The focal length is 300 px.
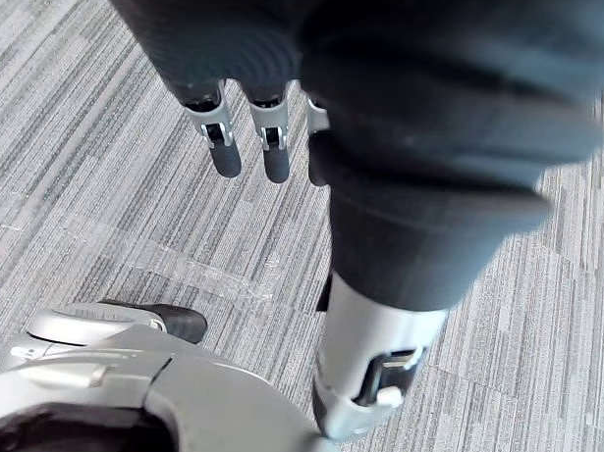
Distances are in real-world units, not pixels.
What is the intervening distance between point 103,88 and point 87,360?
0.59m

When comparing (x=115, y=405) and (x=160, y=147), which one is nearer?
(x=115, y=405)

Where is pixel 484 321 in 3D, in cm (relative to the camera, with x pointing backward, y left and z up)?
(-78.4, -49.6, -25.8)

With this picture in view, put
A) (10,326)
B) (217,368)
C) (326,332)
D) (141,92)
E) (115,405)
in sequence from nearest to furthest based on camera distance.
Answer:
(326,332)
(115,405)
(217,368)
(10,326)
(141,92)

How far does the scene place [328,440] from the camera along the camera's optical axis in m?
0.15

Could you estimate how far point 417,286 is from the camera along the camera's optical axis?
0.06 metres

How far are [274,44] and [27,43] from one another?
0.75 m

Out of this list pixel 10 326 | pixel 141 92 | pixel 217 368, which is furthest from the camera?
pixel 141 92

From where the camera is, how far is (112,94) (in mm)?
577

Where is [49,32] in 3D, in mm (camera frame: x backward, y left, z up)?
(-563, 464, 356)

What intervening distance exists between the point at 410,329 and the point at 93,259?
1.909 ft

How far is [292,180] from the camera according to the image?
66.7cm

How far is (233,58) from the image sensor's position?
67mm

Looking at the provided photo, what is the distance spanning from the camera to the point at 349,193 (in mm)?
55

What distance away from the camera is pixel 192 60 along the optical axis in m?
0.07

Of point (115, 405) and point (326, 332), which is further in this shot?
point (115, 405)

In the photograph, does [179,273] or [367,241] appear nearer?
[367,241]

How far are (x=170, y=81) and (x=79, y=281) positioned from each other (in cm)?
55.0

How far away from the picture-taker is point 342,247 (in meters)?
0.07

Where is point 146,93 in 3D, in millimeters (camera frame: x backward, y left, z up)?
(-597, 302, 258)

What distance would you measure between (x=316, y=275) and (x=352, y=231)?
59.2cm

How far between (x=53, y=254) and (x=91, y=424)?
0.49 m

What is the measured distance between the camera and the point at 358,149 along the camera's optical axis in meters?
0.05
